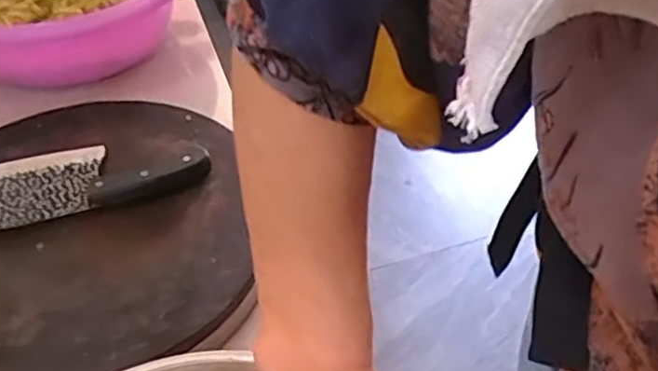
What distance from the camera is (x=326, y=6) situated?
0.280 meters

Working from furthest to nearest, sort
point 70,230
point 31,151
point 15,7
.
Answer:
point 15,7 → point 31,151 → point 70,230

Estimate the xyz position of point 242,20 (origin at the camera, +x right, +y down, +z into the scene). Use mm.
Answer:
(-40, -76, 318)

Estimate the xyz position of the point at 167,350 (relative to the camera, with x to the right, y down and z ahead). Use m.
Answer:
(-0.123, 0.127, 0.504)

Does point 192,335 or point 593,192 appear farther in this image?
point 192,335

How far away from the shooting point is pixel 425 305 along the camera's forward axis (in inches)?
56.68

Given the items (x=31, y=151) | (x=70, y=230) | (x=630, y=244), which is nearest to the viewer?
(x=630, y=244)

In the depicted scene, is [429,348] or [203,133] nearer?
[203,133]

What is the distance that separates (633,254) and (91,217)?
0.484 metres

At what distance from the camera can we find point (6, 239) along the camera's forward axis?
0.575 meters

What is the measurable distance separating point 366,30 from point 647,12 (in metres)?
0.119

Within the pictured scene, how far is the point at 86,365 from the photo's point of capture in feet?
1.615

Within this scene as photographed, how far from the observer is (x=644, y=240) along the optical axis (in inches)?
8.43

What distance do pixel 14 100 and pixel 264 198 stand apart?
1.862 feet

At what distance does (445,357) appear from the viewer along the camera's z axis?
1.326 metres

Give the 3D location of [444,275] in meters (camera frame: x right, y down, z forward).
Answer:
(0.267, 0.208, 1.484)

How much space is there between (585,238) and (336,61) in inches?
4.94

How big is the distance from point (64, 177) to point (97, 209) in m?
0.056

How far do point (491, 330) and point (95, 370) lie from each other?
3.315 feet

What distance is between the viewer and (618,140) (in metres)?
0.209

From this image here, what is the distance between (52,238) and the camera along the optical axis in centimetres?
57.7

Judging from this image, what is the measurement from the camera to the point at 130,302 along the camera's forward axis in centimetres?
52.3

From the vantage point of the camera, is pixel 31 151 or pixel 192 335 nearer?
pixel 192 335
